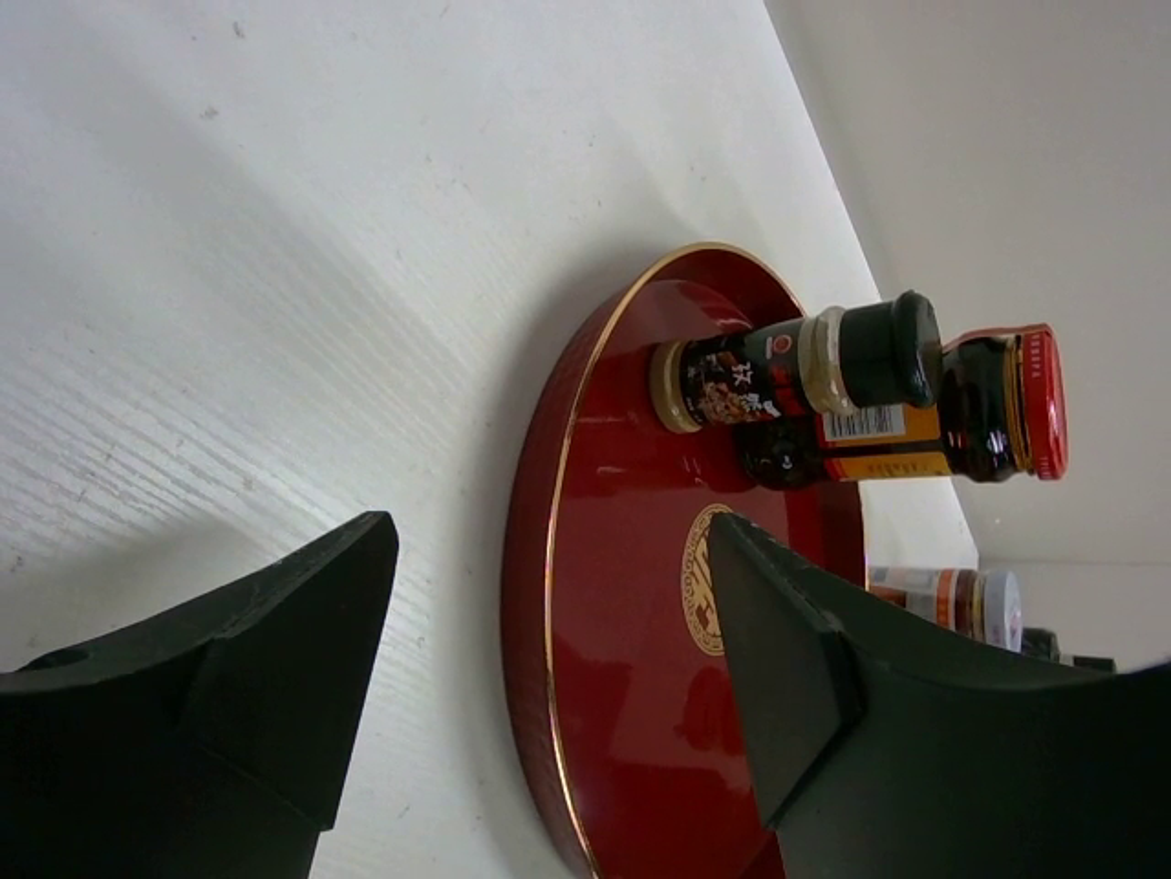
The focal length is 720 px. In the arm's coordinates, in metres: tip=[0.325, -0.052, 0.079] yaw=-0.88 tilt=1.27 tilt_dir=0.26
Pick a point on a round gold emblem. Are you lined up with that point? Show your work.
Round gold emblem: at (692, 575)
Spot straight below the gripper: (359, 538)
Gap right in the image ≈ 0.171 m
Gap up in the image ≈ -0.011 m
Image right, in the arm's axes = (cos(yaw), sin(yaw)) = (cos(-0.88), sin(-0.88)) = (0.637, -0.771)
Image up, in the arm's axes = (-sin(yaw), cos(yaw)) = (0.771, 0.637)
Move = gap right × image right + gap up × image up = 0.171 × (0.637, -0.771) + (-0.011) × (0.771, 0.637) = (0.100, -0.139) m
New position = tip + move = (0.325, -0.052) + (0.100, -0.139) = (0.425, -0.191) m
Distance to move = √(0.100² + (-0.139)²) = 0.171 m
Lined up (within 0.02 m)? 0.171 ≥ 0.02, so no
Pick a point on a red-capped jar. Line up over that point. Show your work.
Red-capped jar: at (994, 425)
Spot straight below the gripper: (359, 538)
Gap right in the image ≈ 0.206 m
Gap up in the image ≈ 0.048 m
Image right, in the arm's axes = (cos(yaw), sin(yaw)) = (cos(-0.88), sin(-0.88)) = (0.637, -0.771)
Image up, in the arm's axes = (-sin(yaw), cos(yaw)) = (0.771, 0.637)
Move = gap right × image right + gap up × image up = 0.206 × (0.637, -0.771) + 0.048 × (0.771, 0.637) = (0.168, -0.128) m
New position = tip + move = (0.325, -0.052) + (0.168, -0.128) = (0.493, -0.180) m
Distance to move = √(0.168² + (-0.128)²) = 0.211 m
Lined up to begin with (within 0.02 m)? 0.211 ≥ 0.02, so no
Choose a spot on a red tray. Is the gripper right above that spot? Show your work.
Red tray: at (615, 672)
Spot straight below the gripper: (359, 538)
Gap right in the image ≈ 0.115 m
Gap up in the image ≈ -0.047 m
Image right, in the arm's axes = (cos(yaw), sin(yaw)) = (cos(-0.88), sin(-0.88)) = (0.637, -0.771)
Image up, in the arm's axes = (-sin(yaw), cos(yaw)) = (0.771, 0.637)
Move = gap right × image right + gap up × image up = 0.115 × (0.637, -0.771) + (-0.047) × (0.771, 0.637) = (0.037, -0.119) m
New position = tip + move = (0.325, -0.052) + (0.037, -0.119) = (0.362, -0.171) m
Distance to move = √(0.037² + (-0.119)²) = 0.125 m
Lined up (within 0.02 m)? 0.125 ≥ 0.02, so no
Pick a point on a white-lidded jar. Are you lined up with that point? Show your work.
White-lidded jar: at (970, 603)
Spot straight below the gripper: (359, 538)
Gap right in the image ≈ 0.390 m
Gap up in the image ≈ -0.029 m
Image right, in the arm's axes = (cos(yaw), sin(yaw)) = (cos(-0.88), sin(-0.88)) = (0.637, -0.771)
Image up, in the arm's axes = (-sin(yaw), cos(yaw)) = (0.771, 0.637)
Move = gap right × image right + gap up × image up = 0.390 × (0.637, -0.771) + (-0.029) × (0.771, 0.637) = (0.226, -0.319) m
New position = tip + move = (0.325, -0.052) + (0.226, -0.319) = (0.551, -0.371) m
Distance to move = √(0.226² + (-0.319)²) = 0.391 m
Lined up (within 0.02 m)? 0.391 ≥ 0.02, so no
